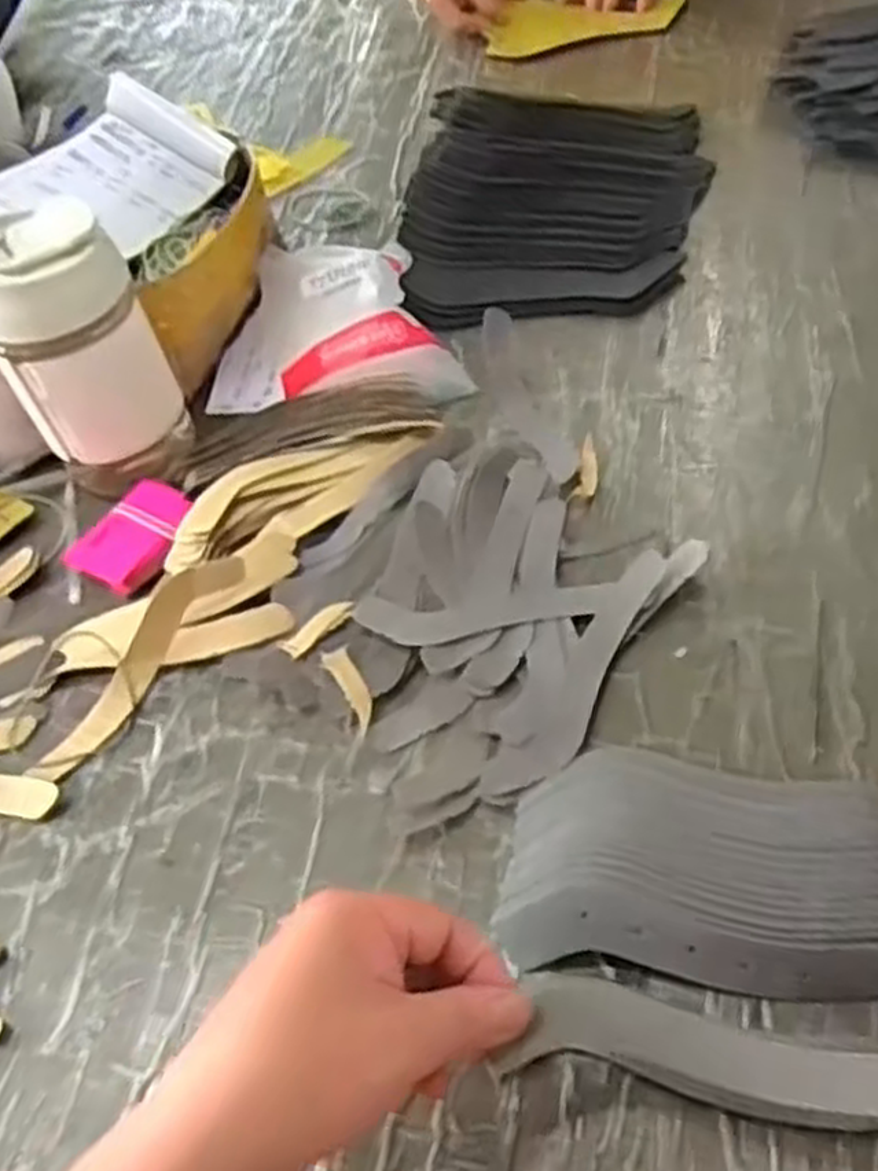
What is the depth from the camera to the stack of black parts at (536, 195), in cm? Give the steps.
Edges: (402, 199), (704, 199)
Physical size parallel to the image plane ≈ 21.9 cm
Size in pixels = 704 - 402 = 302 px
Focal length ≈ 1020 px
Depth = focal length × physical size / size in pixels = 1020 × 21.9 / 302 = 74.0 cm
